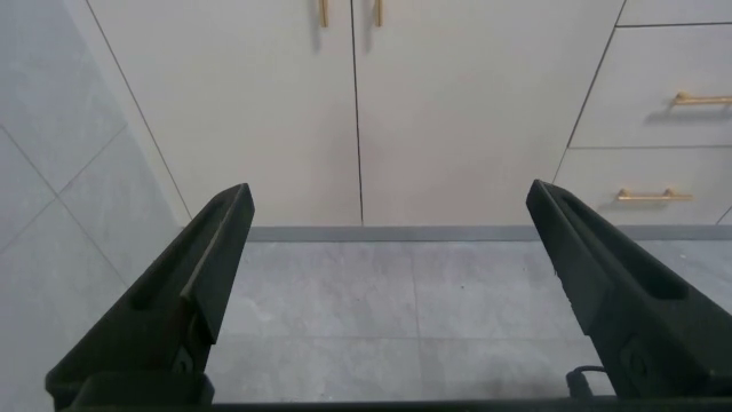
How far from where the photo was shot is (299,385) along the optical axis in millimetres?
764

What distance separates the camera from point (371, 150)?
0.77m

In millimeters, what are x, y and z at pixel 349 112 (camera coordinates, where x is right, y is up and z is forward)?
(-31, 188, 712)

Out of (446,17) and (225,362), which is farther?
(225,362)

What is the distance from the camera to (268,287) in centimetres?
93.8

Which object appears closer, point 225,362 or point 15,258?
point 15,258

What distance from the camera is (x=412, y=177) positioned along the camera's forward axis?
821 mm

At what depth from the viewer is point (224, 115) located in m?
0.71

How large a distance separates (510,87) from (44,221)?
790mm

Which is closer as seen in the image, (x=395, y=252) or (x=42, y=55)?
(x=42, y=55)

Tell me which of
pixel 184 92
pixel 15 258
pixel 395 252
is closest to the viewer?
pixel 15 258

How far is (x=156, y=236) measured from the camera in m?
0.82

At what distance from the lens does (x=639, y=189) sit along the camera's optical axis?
836 mm

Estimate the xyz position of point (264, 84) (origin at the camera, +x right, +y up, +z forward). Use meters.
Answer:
(-0.183, 0.230, 0.673)

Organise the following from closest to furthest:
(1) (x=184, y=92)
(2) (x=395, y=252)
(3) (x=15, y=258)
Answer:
(3) (x=15, y=258)
(1) (x=184, y=92)
(2) (x=395, y=252)

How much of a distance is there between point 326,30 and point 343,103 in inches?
5.25

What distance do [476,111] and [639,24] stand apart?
0.28m

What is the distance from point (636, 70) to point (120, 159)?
96.5cm

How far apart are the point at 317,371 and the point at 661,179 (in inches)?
33.98

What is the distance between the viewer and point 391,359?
79.8 centimetres

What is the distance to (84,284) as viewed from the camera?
619 mm

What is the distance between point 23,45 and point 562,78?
0.84 metres

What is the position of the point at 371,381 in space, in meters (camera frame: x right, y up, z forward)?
(0.011, -0.352, 0.767)
